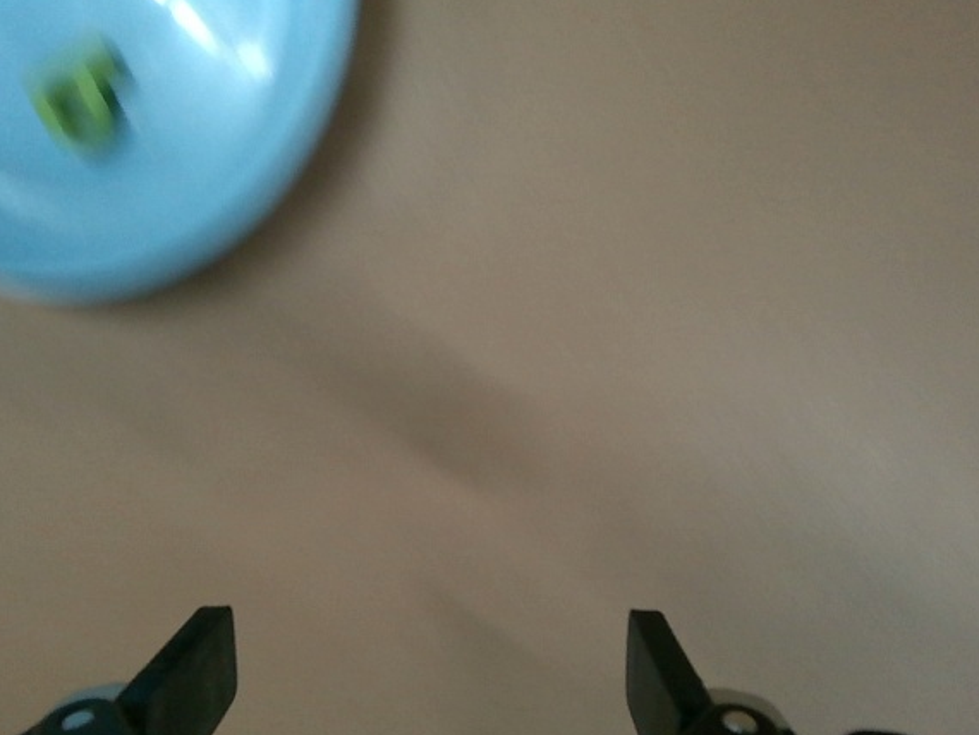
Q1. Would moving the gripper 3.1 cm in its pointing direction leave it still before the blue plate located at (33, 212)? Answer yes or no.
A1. yes

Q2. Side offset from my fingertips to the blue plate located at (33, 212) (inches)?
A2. 5.4 in left

